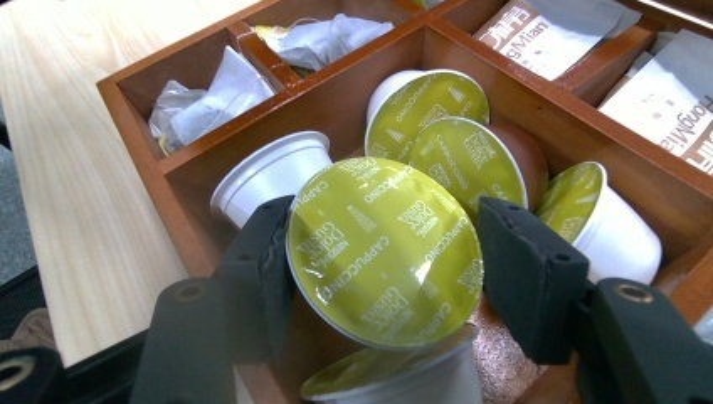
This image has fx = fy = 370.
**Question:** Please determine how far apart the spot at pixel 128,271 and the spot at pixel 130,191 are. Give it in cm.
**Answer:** 4.6 centimeters

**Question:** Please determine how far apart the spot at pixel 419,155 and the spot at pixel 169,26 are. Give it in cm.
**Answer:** 23.0 centimeters

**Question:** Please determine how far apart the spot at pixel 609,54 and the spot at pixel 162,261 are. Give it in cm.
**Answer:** 20.0 centimeters

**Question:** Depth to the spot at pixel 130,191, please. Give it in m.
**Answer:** 0.186 meters

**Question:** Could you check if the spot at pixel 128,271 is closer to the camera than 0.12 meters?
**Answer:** no

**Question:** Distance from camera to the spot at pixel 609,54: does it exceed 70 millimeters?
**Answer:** yes

